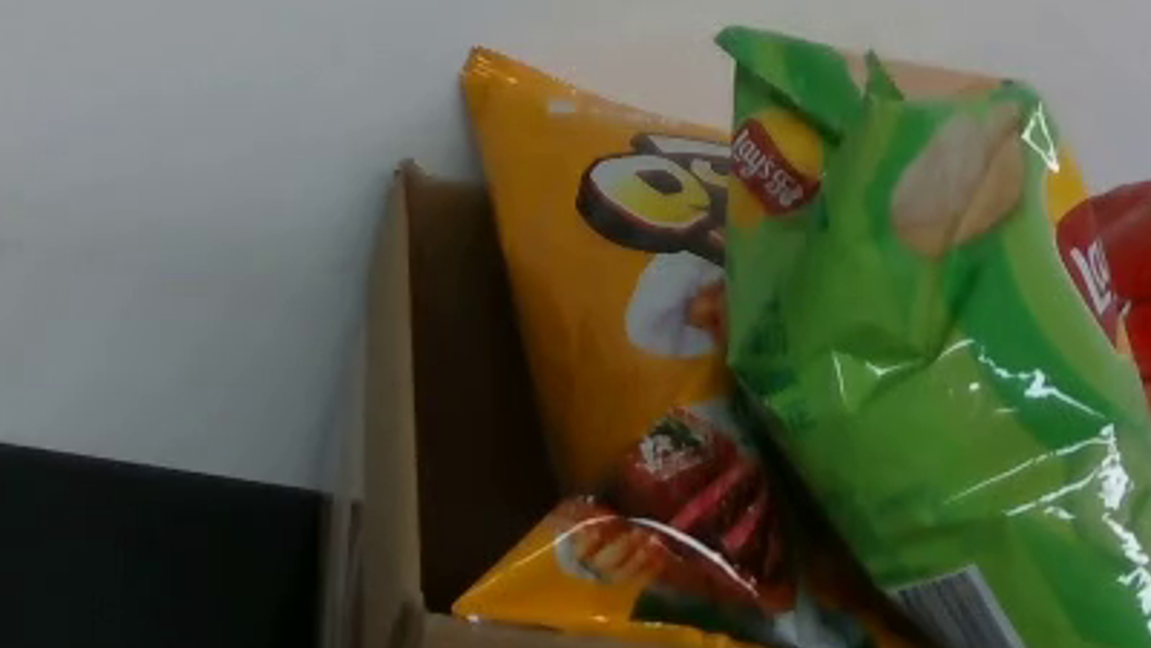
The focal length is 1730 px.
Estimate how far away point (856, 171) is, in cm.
40.9
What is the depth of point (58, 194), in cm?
60.0
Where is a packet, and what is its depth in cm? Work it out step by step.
Location: (922, 309)
Endpoints: (804, 477), (1135, 378)
Apparent span = √((1135 - 804)² + (477 - 378)²) = 345 px
True span ≈ 7.9 cm
Depth = focal length · true span / apparent span = 1730 · 7.9 / 345 = 39.6 cm
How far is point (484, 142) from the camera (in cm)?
56.0
